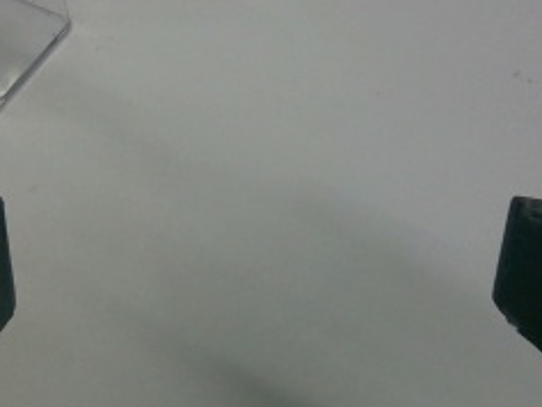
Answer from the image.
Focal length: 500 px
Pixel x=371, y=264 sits 16.7 centimeters from the camera.
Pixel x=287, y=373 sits 14.7 centimeters from the camera.
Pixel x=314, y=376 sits 14.8 centimeters from the camera.
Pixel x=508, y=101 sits 20.7 centimeters from the camera.
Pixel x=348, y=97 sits 19.7 centimeters from the camera.
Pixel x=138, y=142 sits 17.4 centimeters from the camera.
